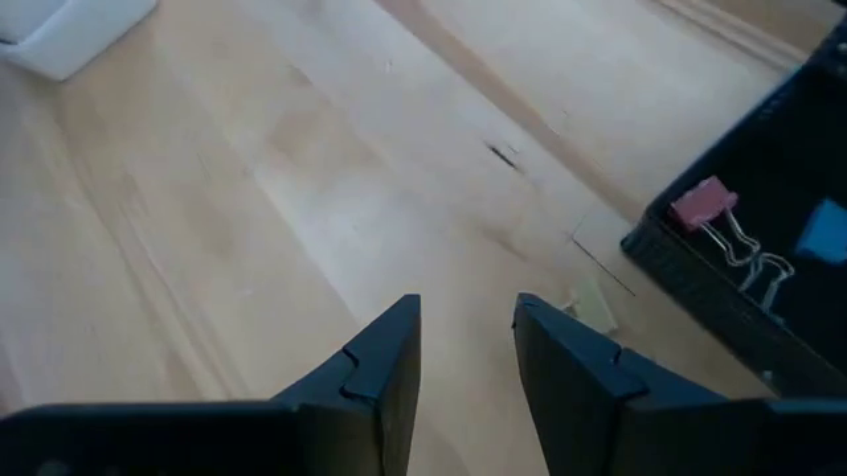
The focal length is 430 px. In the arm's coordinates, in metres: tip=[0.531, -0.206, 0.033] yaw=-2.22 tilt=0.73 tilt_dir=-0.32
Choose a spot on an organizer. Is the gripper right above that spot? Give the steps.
Organizer: pixel (760, 271)
Where the gripper would land: (490, 326)
Error right in the image ≈ 0.074 m
Error up in the image ≈ 0.011 m
Image right, in the arm's axes = (cos(yaw), sin(yaw)) = (cos(-2.22), sin(-2.22)) = (-0.605, -0.797)
Image up, in the arm's axes = (-sin(yaw), cos(yaw)) = (0.797, -0.605)
Move = error right * image right + error up * image up = 0.074 * (-0.605, -0.797) + 0.011 * (0.797, -0.605) = (-0.036, -0.066) m
Goal = tip + move = (0.531, -0.206) + (-0.036, -0.066) = (0.495, -0.272) m
Distance to move = sqrt((-0.036)^2 + (-0.066)^2) = 0.075 m
Lined up (within 0.02 m)? 0.075 >= 0.02, so no
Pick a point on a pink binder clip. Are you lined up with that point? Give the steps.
Pink binder clip: pixel (706, 205)
Where the gripper would land: (490, 326)
Error right in the image ≈ 0.063 m
Error up in the image ≈ 0.031 m
Image right, in the arm's axes = (cos(yaw), sin(yaw)) = (cos(-2.22), sin(-2.22)) = (-0.605, -0.797)
Image up, in the arm's axes = (-sin(yaw), cos(yaw)) = (0.797, -0.605)
Move = error right * image right + error up * image up = 0.063 * (-0.605, -0.797) + 0.031 * (0.797, -0.605) = (-0.013, -0.069) m
Goal = tip + move = (0.531, -0.206) + (-0.013, -0.069) = (0.518, -0.275) m
Distance to move = sqrt((-0.013)^2 + (-0.069)^2) = 0.070 m
Lined up (within 0.02 m)? 0.070 >= 0.02, so no
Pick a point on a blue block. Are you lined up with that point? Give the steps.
Blue block: pixel (823, 236)
Where the gripper would land: (490, 326)
Error right in the image ≈ 0.091 m
Error up in the image ≈ 0.020 m
Image right, in the arm's axes = (cos(yaw), sin(yaw)) = (cos(-2.22), sin(-2.22)) = (-0.605, -0.797)
Image up, in the arm's axes = (-sin(yaw), cos(yaw)) = (0.797, -0.605)
Move = error right * image right + error up * image up = 0.091 * (-0.605, -0.797) + 0.020 * (0.797, -0.605) = (-0.039, -0.085) m
Goal = tip + move = (0.531, -0.206) + (-0.039, -0.085) = (0.492, -0.291) m
Distance to move = sqrt((-0.039)^2 + (-0.085)^2) = 0.094 m
Lined up (within 0.02 m)? 0.094 >= 0.02, so no
